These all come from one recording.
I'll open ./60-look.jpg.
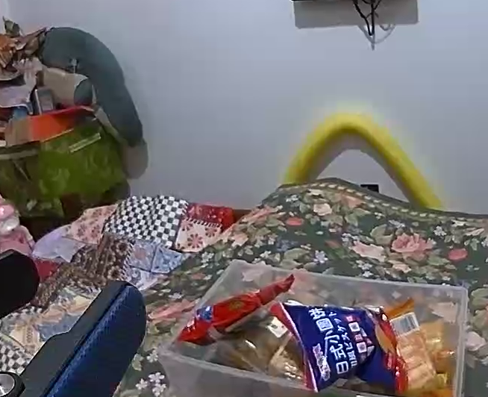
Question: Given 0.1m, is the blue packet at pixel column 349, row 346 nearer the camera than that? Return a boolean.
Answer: false

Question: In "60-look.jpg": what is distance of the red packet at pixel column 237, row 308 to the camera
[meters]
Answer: 0.39

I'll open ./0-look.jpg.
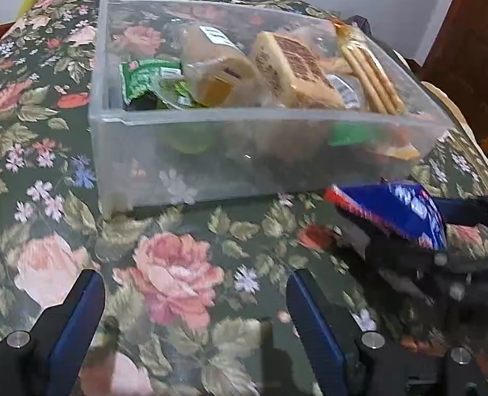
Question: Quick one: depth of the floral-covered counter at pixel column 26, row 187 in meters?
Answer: 0.17

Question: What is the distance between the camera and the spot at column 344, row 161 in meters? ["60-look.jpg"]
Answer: 1.60

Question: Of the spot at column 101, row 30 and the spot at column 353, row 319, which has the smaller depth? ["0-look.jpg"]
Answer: spot at column 353, row 319

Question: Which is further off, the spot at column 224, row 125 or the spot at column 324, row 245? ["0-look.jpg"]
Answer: spot at column 324, row 245

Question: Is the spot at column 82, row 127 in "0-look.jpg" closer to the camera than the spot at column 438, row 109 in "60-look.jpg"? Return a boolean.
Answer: true

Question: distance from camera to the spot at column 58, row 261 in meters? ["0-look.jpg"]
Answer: 0.15

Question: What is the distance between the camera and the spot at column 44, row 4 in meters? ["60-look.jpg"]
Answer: 1.90

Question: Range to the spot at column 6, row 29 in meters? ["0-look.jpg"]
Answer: 0.54

